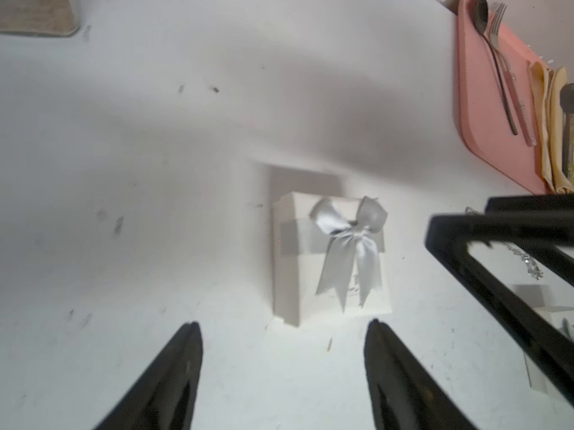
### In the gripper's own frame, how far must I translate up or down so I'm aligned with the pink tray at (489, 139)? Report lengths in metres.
down: 0.046

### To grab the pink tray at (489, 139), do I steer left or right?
right

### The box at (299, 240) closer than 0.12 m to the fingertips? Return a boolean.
true

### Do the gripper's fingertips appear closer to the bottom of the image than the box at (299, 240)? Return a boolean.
true

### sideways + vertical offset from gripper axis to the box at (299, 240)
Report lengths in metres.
right: 0.010, then down: 0.024

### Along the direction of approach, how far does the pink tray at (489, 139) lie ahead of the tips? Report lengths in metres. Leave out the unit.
0.295

